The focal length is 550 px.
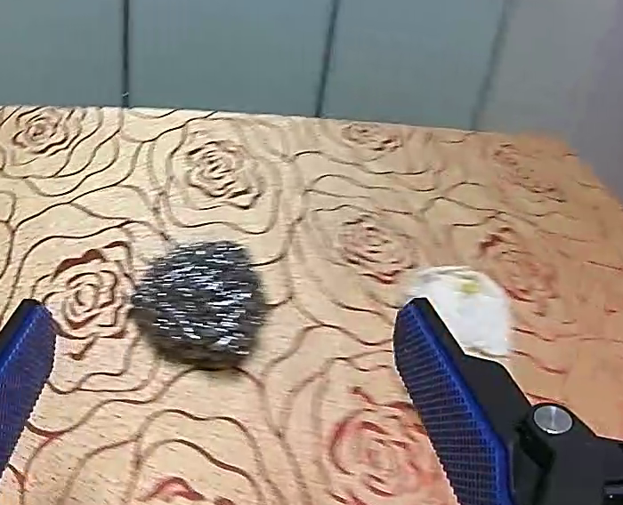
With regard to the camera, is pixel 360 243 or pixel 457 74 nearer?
pixel 360 243

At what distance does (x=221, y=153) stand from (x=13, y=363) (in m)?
0.314

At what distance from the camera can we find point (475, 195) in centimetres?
40.5

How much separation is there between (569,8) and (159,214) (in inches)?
33.77

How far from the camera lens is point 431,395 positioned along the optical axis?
102mm

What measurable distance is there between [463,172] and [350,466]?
0.901 feet

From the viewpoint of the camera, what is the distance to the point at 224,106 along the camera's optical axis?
3.133 feet

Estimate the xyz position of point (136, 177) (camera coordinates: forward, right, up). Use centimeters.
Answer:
(34.9, -11.6, 4.9)

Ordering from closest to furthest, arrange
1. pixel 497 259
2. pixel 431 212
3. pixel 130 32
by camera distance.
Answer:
pixel 497 259 → pixel 431 212 → pixel 130 32

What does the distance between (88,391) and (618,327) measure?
1.009ft

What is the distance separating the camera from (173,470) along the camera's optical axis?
206 millimetres

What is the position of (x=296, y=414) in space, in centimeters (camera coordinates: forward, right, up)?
(23.9, -0.5, -7.3)

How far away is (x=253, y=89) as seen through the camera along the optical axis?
950 millimetres

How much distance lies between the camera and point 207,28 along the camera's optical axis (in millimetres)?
851

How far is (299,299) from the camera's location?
29.4cm

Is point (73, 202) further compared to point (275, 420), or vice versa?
point (73, 202)

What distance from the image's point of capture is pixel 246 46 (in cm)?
89.2

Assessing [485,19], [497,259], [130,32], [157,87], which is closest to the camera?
[497,259]

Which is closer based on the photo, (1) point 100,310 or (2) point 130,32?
(1) point 100,310

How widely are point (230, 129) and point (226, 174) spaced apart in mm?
64

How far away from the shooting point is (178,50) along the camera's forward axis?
86.1 centimetres

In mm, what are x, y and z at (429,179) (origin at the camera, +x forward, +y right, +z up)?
(410, 90, 54)

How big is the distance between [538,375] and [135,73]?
814 millimetres
